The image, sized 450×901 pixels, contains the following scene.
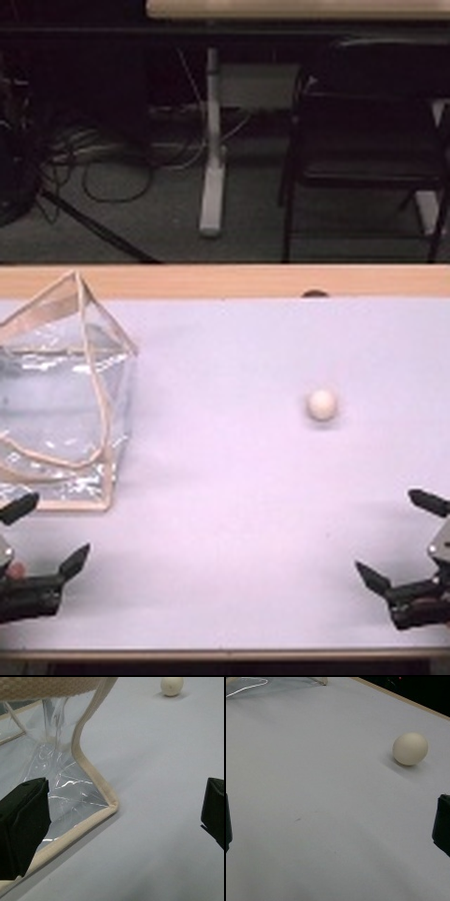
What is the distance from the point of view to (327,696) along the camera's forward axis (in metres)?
0.39

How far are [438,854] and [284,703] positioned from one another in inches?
11.88

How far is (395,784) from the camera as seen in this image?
24.0cm

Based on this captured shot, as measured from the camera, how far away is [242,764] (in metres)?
0.21

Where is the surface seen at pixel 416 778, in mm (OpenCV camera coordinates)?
(92, -12, 257)

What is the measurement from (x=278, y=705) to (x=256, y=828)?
23.7 cm

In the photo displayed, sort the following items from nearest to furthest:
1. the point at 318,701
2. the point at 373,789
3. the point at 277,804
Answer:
the point at 277,804 → the point at 373,789 → the point at 318,701

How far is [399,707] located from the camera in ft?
1.38

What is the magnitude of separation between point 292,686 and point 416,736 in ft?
0.88

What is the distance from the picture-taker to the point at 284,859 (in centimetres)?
14.8

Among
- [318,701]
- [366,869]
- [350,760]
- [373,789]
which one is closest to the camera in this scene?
[366,869]

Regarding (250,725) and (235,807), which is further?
(250,725)

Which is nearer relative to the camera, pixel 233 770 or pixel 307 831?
pixel 307 831

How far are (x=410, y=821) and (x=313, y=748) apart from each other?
0.456ft

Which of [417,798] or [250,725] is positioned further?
[250,725]

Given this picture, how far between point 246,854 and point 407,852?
0.13 m

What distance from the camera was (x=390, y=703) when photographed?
42.5cm

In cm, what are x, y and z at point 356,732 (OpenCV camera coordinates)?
(2.6, -8.3, 31.1)

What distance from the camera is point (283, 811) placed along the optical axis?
0.18 metres

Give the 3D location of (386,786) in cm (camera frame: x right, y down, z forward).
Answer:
(5.2, -0.2, 23.4)

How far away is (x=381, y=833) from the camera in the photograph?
18.6 centimetres

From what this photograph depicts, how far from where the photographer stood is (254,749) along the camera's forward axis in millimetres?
232

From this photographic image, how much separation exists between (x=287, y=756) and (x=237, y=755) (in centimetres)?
5.5
